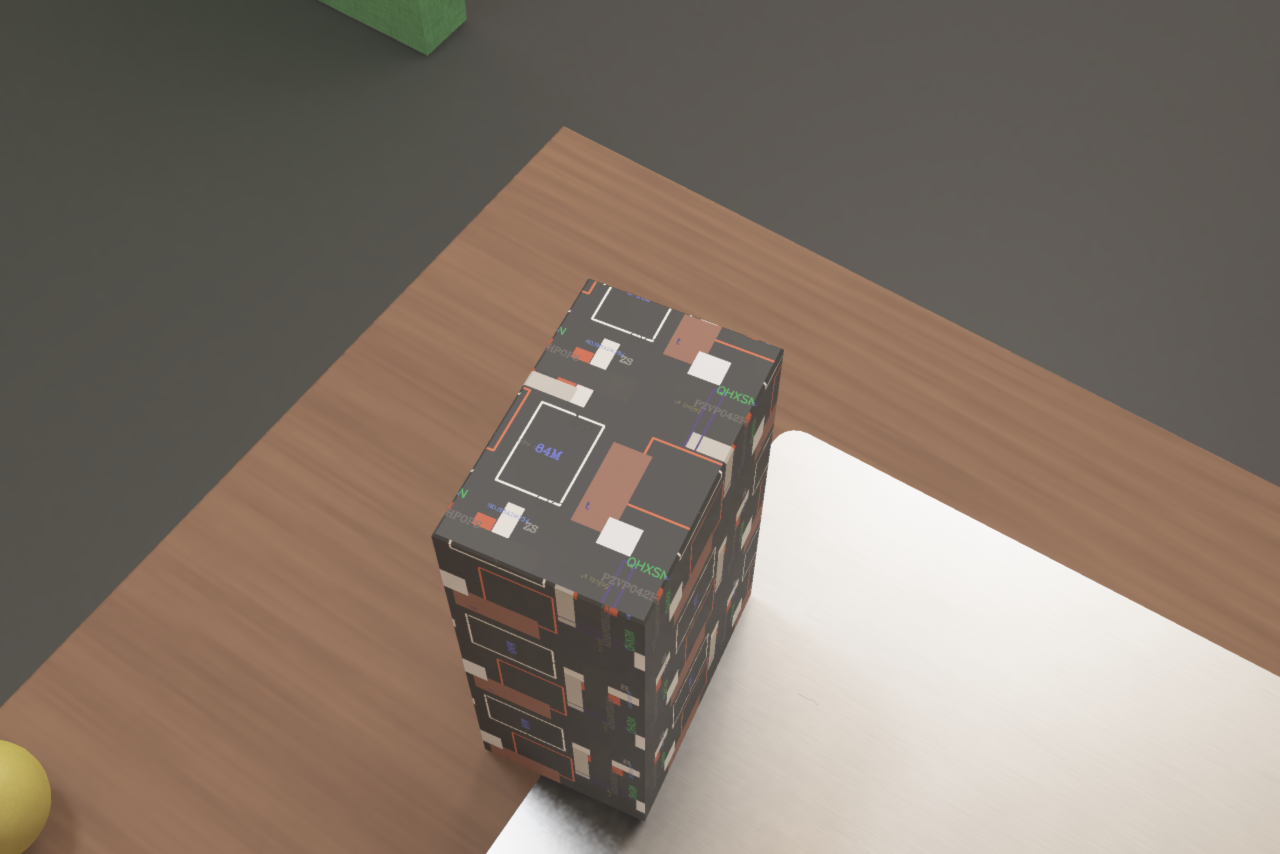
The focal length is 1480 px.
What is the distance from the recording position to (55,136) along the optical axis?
1570 millimetres

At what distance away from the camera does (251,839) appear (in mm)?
518

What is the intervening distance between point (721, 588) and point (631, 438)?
94 millimetres

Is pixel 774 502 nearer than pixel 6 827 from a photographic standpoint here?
No

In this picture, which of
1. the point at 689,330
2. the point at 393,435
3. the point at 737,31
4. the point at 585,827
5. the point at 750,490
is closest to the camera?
the point at 689,330

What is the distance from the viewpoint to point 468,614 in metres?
0.434

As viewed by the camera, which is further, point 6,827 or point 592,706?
point 6,827

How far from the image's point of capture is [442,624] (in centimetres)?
56.2

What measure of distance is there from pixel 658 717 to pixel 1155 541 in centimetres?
23.4

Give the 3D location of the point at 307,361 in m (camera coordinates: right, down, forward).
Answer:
(-0.317, -0.062, 1.411)

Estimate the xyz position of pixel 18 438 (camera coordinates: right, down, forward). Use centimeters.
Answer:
(-57.3, 1.1, 136.4)

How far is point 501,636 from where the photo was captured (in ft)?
1.432

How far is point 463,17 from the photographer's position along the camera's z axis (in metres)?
1.653

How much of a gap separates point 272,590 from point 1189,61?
1374mm

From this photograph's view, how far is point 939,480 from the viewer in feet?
1.956

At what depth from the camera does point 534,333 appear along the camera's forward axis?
637 millimetres

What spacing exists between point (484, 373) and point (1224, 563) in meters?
0.307
